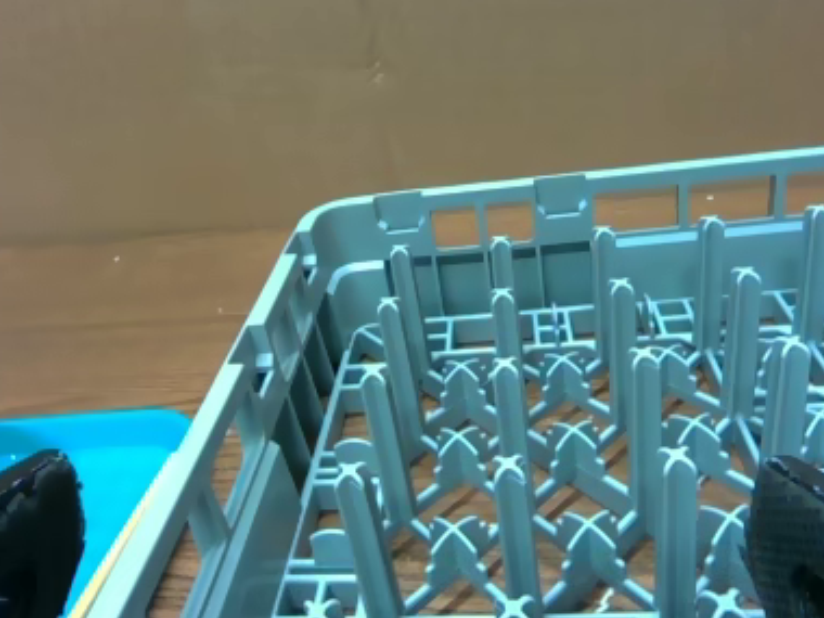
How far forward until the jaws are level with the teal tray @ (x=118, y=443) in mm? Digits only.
246
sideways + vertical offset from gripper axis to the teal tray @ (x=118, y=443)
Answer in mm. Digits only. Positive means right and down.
(-172, 208)
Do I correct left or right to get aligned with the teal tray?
left
